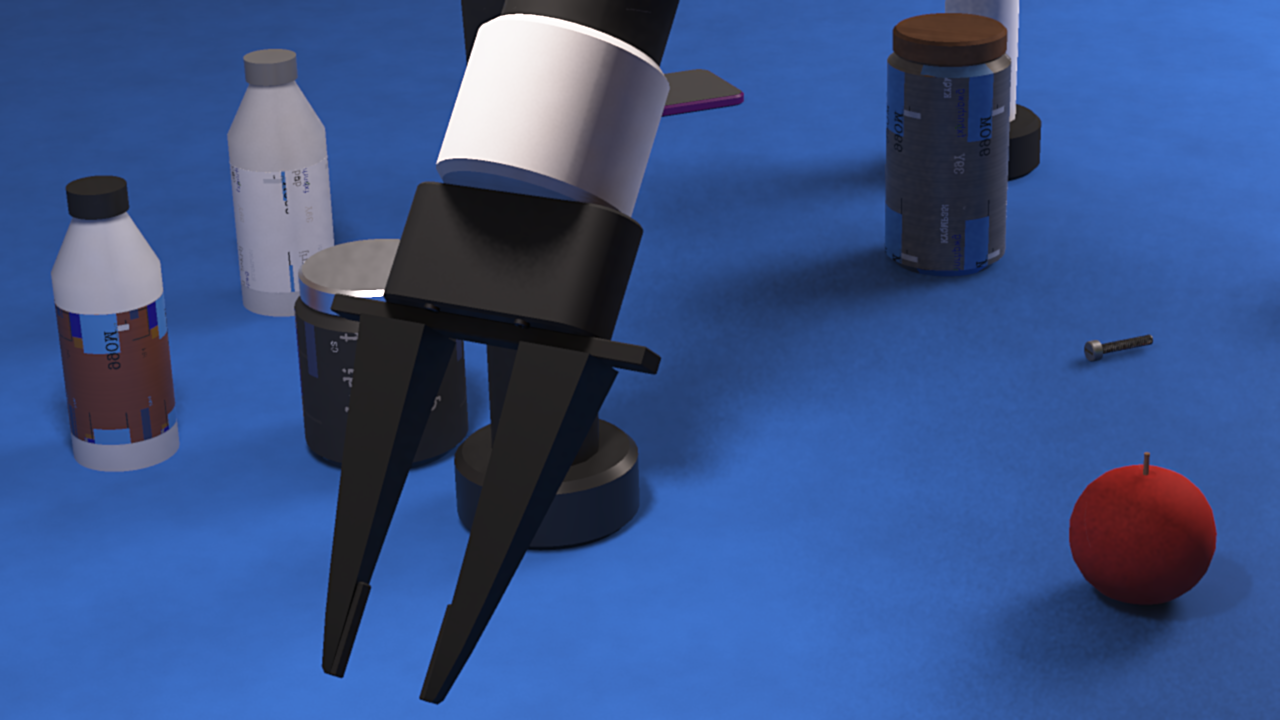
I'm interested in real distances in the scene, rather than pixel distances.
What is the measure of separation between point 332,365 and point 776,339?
0.287 metres

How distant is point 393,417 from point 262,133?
0.693m

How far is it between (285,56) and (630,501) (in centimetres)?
39.0

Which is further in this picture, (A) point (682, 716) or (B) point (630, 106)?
(A) point (682, 716)

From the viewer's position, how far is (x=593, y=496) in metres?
1.184

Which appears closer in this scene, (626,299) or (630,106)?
(630,106)

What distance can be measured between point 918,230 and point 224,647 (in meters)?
0.555

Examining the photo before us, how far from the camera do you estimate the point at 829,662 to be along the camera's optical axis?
3.570 feet

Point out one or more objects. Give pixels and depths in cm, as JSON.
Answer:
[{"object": "jar", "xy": [947, 143], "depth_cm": 146.6}]

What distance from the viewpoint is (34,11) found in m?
2.121

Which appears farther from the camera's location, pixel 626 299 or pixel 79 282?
pixel 626 299

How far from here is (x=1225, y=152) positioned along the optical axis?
67.09 inches

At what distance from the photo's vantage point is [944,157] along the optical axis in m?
1.470

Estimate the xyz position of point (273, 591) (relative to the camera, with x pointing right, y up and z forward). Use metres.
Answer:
(-0.169, -0.107, 1.160)

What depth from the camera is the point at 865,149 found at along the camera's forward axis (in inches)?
68.08

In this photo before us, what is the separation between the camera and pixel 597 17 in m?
0.764

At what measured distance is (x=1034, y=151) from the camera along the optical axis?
5.458 feet

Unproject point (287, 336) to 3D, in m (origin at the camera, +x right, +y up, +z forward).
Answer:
(-0.202, 0.013, 1.444)
